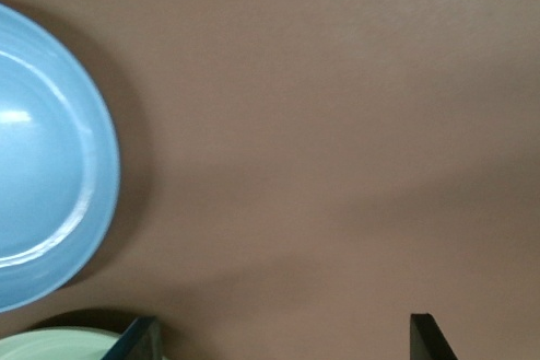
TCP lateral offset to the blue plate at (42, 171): 6.7 inches left
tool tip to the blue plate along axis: 4.8 inches
